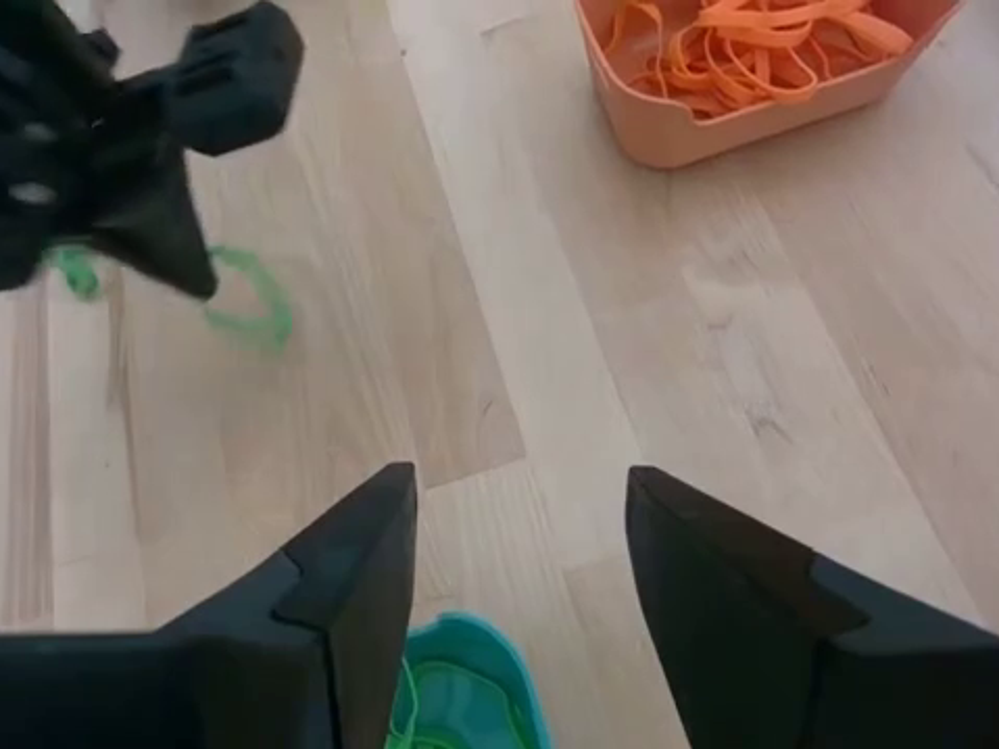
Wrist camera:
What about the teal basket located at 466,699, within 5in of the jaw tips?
no
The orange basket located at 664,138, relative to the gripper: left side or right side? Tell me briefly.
Hmm, right.
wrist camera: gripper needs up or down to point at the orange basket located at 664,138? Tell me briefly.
Up, in its own frame.
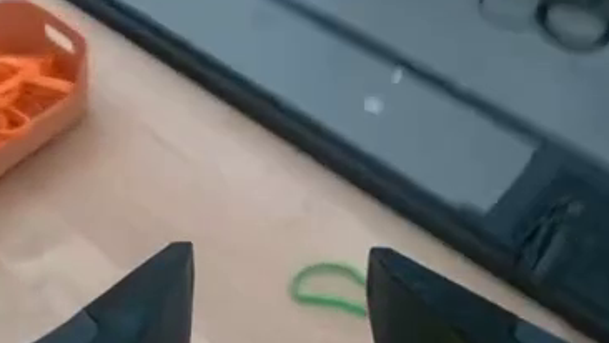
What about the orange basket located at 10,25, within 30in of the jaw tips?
yes
